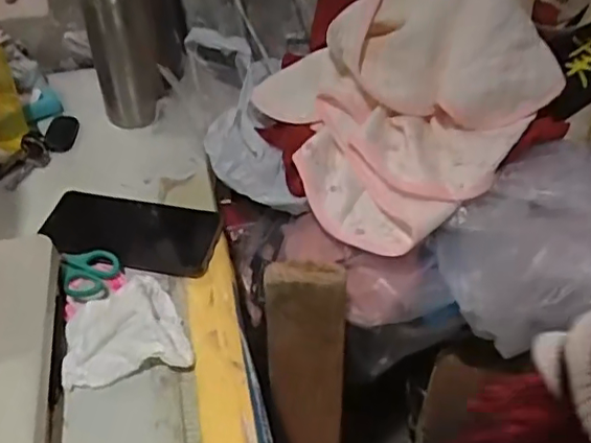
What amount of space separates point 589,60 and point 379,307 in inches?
15.41

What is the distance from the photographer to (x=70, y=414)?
46.0cm

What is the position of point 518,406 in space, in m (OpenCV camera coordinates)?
(0.106, 0.089, 0.303)

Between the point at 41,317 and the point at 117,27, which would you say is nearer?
the point at 41,317

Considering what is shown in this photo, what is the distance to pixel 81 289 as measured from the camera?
20.83 inches

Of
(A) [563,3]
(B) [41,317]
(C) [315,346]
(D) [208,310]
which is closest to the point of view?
(B) [41,317]

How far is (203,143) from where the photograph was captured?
673mm

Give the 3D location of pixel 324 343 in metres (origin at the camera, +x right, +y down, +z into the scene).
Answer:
(0.028, 0.116, 0.593)

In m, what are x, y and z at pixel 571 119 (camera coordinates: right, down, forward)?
(0.318, -0.118, 0.730)

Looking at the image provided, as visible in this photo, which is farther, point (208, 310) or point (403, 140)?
point (403, 140)

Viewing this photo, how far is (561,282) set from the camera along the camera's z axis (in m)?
0.573

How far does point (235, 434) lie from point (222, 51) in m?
0.518

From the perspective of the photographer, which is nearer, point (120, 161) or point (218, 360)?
point (218, 360)

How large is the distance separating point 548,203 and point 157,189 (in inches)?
15.69

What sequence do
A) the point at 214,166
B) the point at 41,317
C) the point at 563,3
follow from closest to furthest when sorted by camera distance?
the point at 41,317
the point at 214,166
the point at 563,3

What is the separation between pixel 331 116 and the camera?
70.1 cm

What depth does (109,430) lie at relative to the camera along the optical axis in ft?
1.468

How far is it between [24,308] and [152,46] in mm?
342

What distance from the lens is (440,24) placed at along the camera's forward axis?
0.667 meters

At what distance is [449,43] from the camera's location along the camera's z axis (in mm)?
697

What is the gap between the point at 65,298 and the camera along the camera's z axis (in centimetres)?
51.3

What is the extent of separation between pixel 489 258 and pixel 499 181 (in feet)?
0.323

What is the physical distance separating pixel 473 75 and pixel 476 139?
7.7 centimetres
